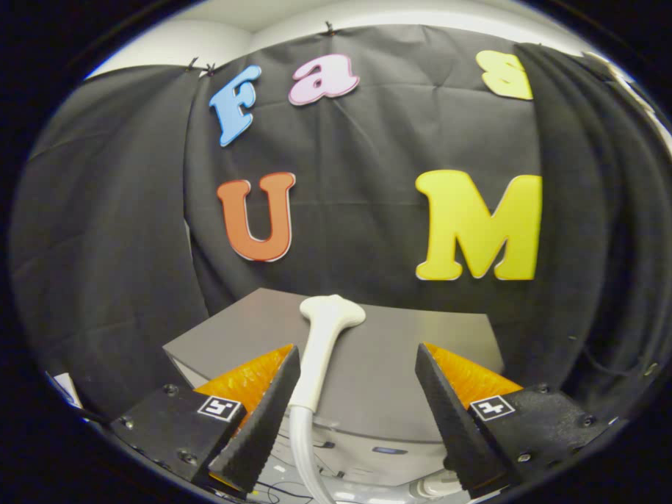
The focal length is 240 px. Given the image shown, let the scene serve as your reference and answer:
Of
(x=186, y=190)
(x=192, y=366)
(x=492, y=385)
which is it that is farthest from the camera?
(x=186, y=190)

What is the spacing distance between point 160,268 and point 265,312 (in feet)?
1.813

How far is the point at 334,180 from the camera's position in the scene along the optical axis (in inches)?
23.06

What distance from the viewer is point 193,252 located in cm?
80.4

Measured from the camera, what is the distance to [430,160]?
48.7 centimetres

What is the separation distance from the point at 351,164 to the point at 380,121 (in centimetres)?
15.4

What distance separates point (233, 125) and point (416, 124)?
565 millimetres

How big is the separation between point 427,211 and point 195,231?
0.759 meters

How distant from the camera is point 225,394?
78 millimetres

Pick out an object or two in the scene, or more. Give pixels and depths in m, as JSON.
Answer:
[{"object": "small square black-and-white tag", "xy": [220, 407], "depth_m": 0.062}]

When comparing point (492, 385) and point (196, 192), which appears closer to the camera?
point (492, 385)

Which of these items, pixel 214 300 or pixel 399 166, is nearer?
pixel 399 166

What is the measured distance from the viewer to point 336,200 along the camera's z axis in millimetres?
599

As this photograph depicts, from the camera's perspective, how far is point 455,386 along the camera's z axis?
0.080m

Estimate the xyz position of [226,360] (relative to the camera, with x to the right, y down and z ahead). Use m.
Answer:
(-0.156, 0.168, 0.268)

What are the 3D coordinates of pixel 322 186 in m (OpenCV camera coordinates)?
(-0.039, -0.195, 0.600)

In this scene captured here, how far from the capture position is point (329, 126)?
544 mm

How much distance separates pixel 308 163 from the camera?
59.3 centimetres
